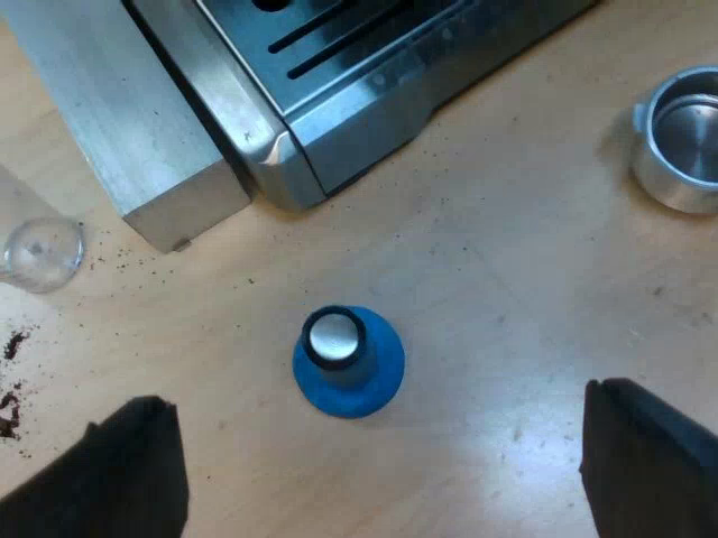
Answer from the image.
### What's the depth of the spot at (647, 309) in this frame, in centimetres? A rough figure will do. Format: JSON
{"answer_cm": 32}

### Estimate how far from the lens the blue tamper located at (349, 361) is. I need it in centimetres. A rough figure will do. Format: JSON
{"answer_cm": 25}

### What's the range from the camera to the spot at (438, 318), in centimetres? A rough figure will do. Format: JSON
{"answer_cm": 32}

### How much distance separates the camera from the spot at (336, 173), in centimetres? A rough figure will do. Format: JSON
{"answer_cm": 32}

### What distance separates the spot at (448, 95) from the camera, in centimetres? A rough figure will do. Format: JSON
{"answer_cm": 32}

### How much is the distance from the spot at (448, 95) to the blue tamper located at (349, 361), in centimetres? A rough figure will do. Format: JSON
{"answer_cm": 15}

